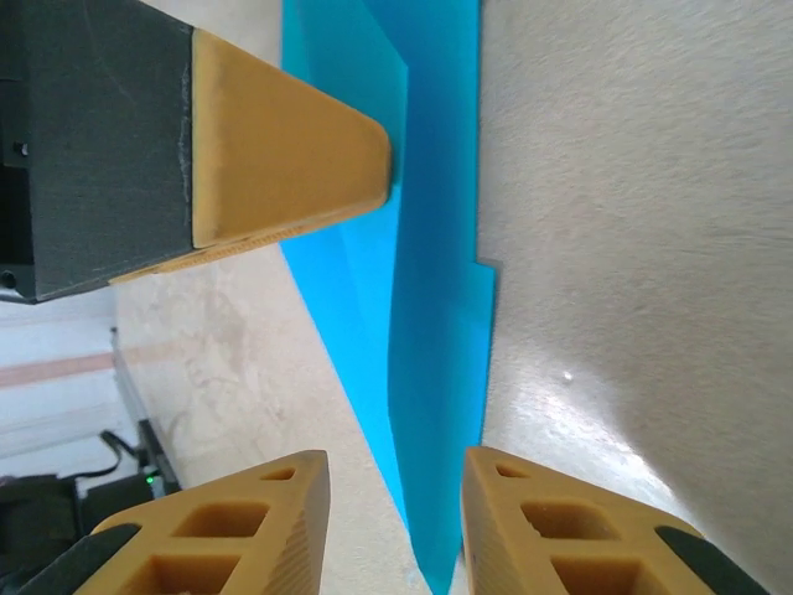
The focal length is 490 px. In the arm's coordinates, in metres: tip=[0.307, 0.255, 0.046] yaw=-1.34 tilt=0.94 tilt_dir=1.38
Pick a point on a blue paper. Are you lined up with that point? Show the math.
Blue paper: at (398, 294)
Spot straight below the gripper: (521, 422)
Error right in the picture ≈ -0.031 m
Error up in the picture ≈ 0.029 m
Picture right, in the arm's axes = (cos(yaw), sin(yaw)) = (cos(-1.34), sin(-1.34)) = (0.229, -0.973)
Picture up, in the arm's axes = (-sin(yaw), cos(yaw)) = (0.973, 0.229)
Move = error right · picture right + error up · picture up = -0.031 · (0.229, -0.973) + 0.029 · (0.973, 0.229) = (0.021, 0.037) m
Goal = tip + move = (0.307, 0.255) + (0.021, 0.037) = (0.328, 0.292) m
Length of the move = √(0.021² + 0.037²) = 0.043 m
Lined up (within 0.02 m)? 0.043 ≥ 0.02, so no
